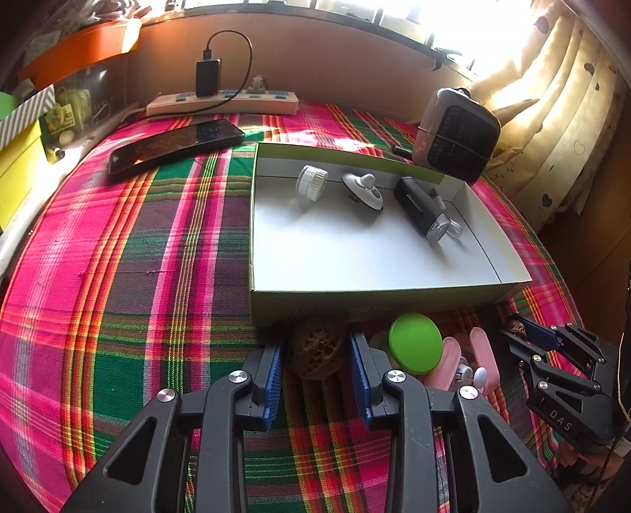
From the open cardboard box at 355,302 to the phone at 178,144 it is 24 cm.
The camera is separated from the spot at 336,127 by 34 cm.
The segment joining the spot at 264,259 and the spot at 196,237 has a length of 5 cm.
The range from the camera to the open cardboard box at 355,302 is 12 cm.
The spot at 473,278 and the spot at 114,297 differ in depth, and the closer of them is the spot at 114,297.
Between the spot at 196,237 and the spot at 201,191, the one that lies farther from the camera is the spot at 201,191.
